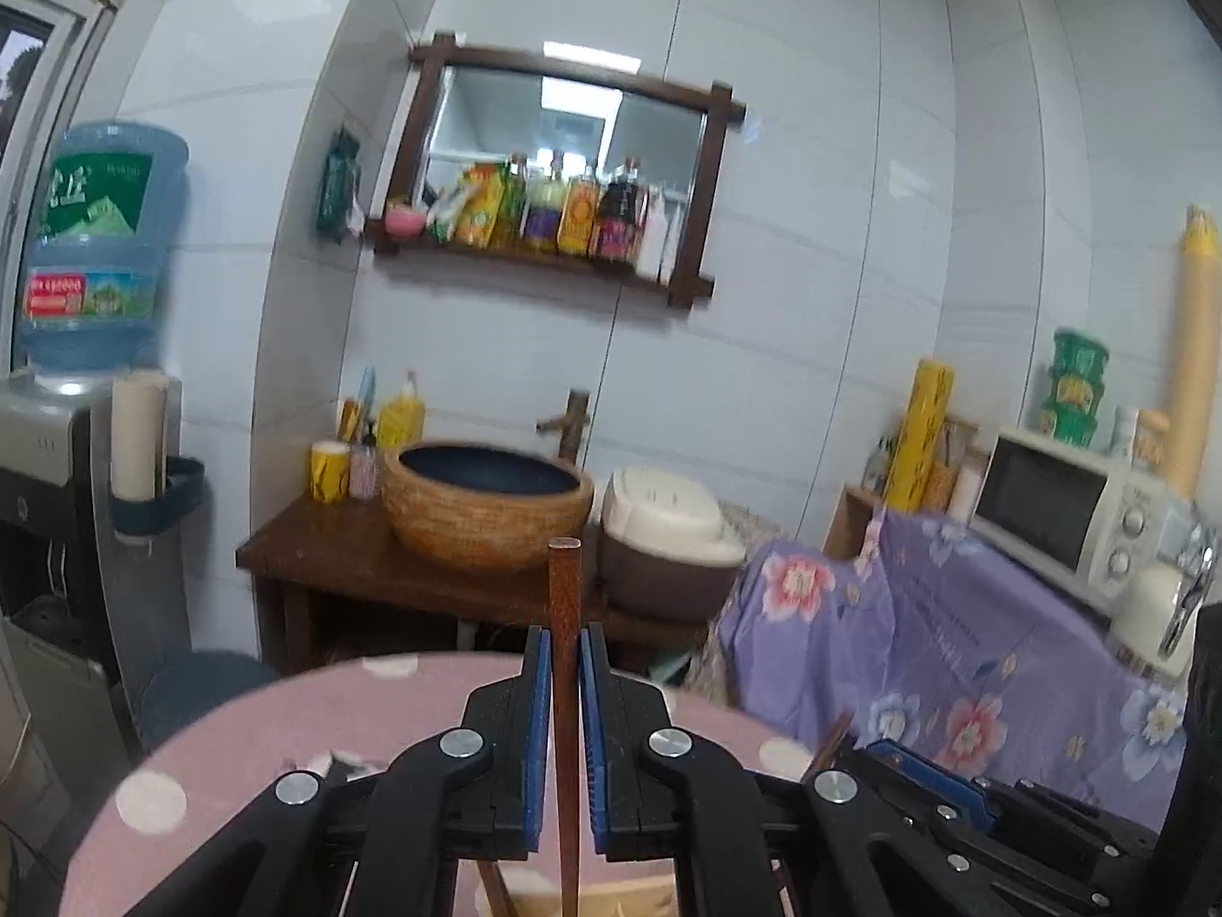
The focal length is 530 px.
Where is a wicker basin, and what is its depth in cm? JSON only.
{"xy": [479, 507], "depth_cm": 78.7}
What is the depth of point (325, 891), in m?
0.053
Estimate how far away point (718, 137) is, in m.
0.967
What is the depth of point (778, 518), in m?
1.296
